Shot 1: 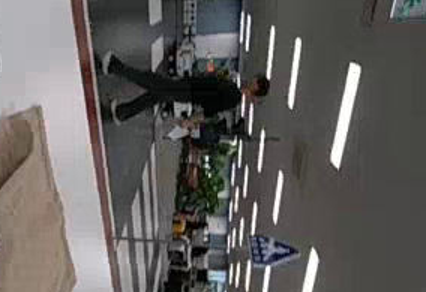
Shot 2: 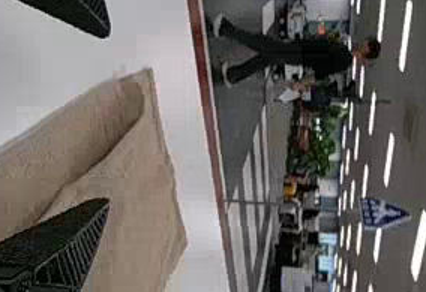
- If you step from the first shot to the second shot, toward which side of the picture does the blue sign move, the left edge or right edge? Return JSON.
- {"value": "right edge"}
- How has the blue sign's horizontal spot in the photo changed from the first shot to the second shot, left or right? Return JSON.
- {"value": "right"}
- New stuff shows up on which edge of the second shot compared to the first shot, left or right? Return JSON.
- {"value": "left"}
